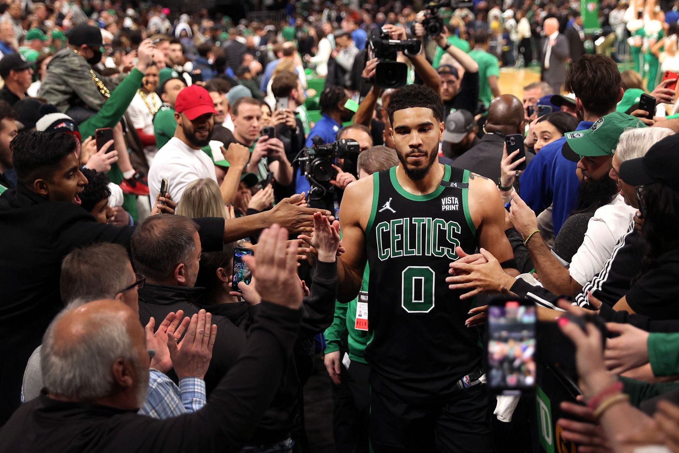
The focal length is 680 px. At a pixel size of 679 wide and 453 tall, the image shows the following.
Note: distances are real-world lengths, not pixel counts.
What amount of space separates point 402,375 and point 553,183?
1.74 m

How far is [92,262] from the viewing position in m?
2.48

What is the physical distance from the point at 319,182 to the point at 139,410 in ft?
8.14

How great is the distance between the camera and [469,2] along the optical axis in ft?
22.4

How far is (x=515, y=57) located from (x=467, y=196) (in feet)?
72.0

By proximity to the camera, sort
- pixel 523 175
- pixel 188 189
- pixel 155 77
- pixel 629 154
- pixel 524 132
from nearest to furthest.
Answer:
pixel 629 154 < pixel 188 189 < pixel 523 175 < pixel 524 132 < pixel 155 77

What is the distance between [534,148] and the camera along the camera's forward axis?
5.05 meters

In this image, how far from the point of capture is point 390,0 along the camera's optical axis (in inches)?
1261

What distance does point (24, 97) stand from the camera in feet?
20.3

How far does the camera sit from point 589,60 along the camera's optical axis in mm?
3984

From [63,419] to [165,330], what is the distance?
2.01 feet

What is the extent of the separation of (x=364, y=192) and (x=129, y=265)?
117cm

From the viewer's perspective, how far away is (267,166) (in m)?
6.24

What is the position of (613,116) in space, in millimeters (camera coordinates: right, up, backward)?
(1371, 548, -3392)

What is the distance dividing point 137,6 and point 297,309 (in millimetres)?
26894

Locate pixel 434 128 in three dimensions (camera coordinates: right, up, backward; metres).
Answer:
(0.45, 0.46, -3.21)

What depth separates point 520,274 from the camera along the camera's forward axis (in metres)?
3.25

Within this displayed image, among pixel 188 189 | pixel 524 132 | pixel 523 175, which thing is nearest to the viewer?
pixel 188 189

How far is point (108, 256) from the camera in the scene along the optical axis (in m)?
2.49

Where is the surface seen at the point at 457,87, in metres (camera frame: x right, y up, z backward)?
(1.19, 1.40, -6.88)

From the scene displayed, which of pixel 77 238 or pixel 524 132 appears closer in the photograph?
pixel 77 238

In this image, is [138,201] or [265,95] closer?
[138,201]
